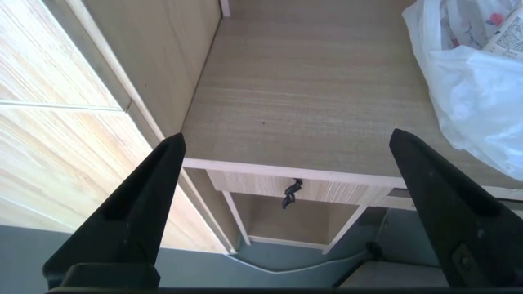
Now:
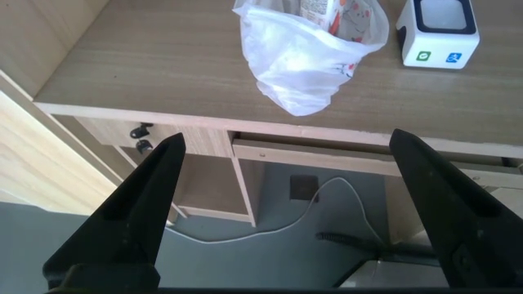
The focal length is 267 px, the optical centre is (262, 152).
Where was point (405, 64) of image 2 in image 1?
out of view
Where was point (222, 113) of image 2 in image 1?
hidden
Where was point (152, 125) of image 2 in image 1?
[303, 180]
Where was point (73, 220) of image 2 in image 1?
hidden
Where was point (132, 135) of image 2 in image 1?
[286, 192]
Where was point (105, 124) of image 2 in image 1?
[241, 175]
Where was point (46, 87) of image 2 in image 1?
[183, 137]
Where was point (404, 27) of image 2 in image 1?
out of view
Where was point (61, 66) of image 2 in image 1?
[192, 109]
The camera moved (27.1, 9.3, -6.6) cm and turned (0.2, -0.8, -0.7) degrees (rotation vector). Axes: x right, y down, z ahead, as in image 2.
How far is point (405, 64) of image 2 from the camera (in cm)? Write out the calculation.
Match in image 1: out of view, so can't triangulate
Estimated depth: about 44.9 cm
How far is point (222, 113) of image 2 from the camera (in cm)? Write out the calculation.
Match in image 1: hidden, so can't triangulate
Estimated depth: about 41.6 cm
